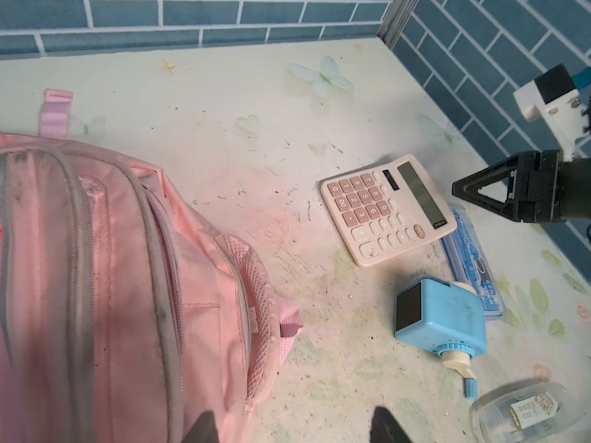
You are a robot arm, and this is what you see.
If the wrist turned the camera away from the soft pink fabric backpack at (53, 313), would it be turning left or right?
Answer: Right
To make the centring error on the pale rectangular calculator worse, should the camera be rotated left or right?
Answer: Left
